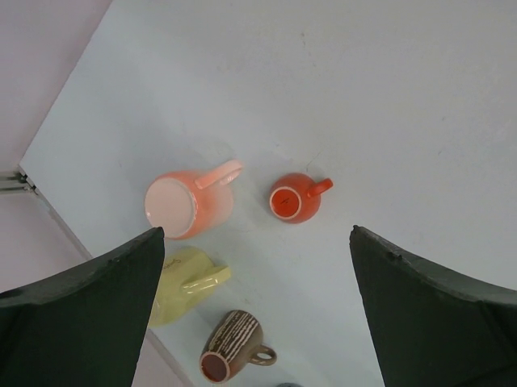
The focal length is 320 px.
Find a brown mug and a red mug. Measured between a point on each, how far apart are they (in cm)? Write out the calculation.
Brown mug: pixel (233, 347), depth ≈ 39.0 cm
Red mug: pixel (295, 197), depth ≈ 35.7 cm
Offset in the image plane ≈ 19.9 cm
Depth offset = 39.0 − 35.7 = 3.3 cm
Straight-line distance = √(offset in the image plane² + depth offset²) = √(19.9² + 3.3²) = 20.2 cm
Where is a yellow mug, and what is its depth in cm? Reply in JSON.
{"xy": [182, 282], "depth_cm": 39.1}
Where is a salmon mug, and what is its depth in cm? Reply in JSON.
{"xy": [189, 205], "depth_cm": 36.4}
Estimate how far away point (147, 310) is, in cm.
12.6
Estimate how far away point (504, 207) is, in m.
0.335
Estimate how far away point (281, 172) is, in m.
0.414
